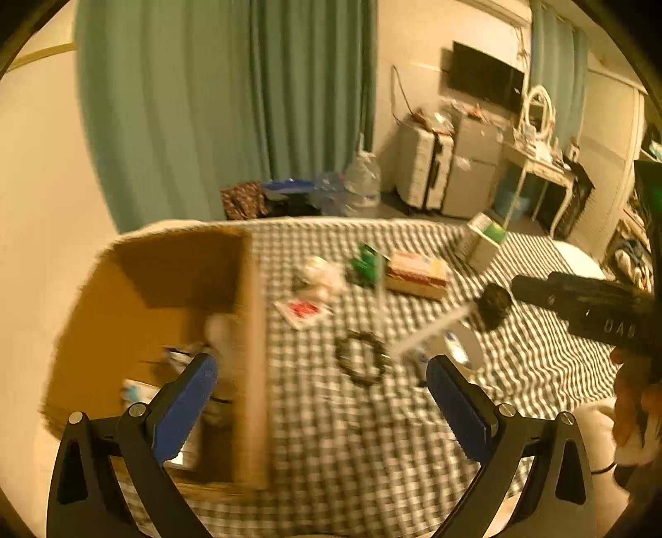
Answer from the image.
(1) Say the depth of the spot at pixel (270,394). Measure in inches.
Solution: about 11.2 inches
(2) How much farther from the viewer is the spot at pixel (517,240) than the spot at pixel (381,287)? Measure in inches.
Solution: about 3.7 inches
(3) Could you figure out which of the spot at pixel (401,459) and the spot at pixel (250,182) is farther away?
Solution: the spot at pixel (250,182)
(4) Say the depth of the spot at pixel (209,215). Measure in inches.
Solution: about 43.3 inches
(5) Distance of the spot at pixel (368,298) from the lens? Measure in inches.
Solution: about 15.2 inches
